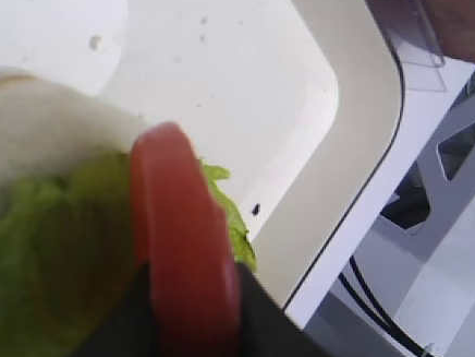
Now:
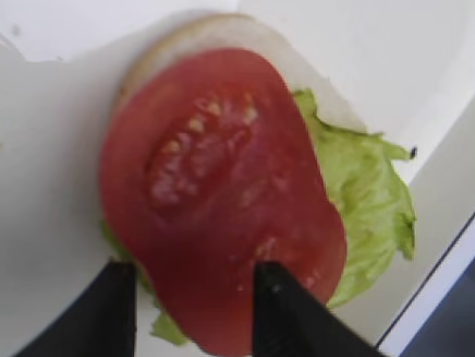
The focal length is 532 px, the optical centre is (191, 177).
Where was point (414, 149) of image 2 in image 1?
[257, 205]
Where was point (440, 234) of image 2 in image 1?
[281, 287]
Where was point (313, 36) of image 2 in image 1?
[156, 100]
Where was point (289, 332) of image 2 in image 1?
on the gripper
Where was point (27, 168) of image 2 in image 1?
out of view
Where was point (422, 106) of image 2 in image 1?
[263, 167]
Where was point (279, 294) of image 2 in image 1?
on the gripper
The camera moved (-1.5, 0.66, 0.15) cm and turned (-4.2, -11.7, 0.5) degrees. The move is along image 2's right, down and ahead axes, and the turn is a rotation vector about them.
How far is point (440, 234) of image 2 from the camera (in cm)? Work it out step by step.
Match in image 1: (281, 287)
Lens distortion: small
Without the rotation = (281, 287) rotated by (4.2, 11.7, -0.5) degrees = (397, 251)
Disparity in x = 397 − 440 = -43 px
Pixels from centre = 397 − 191 = 206 px
Depth = (focal length × move right − pixels from centre × move ahead) / disparity = (532 × (-1.5) − 206 × 0.15) / (-43) = (-798 − 30.9) / (-43) = -828.9 / (-43) = 19.3 cm
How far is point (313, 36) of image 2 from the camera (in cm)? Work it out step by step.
Match in image 1: (156, 100)
Lens distortion: small
Without the rotation = (156, 100) rotated by (4.2, 11.7, -0.5) degrees = (265, 59)
Disparity in x = 265 − 313 = -48 px
Pixels from centre = 265 − 191 = 74 px
Depth = (focal length × move right − pixels from centre × move ahead) / disparity = (532 × (-1.5) − 74 × 0.15) / (-48) = (-798 − 11.1) / (-48) = -809.1 / (-48) = 16.9 cm
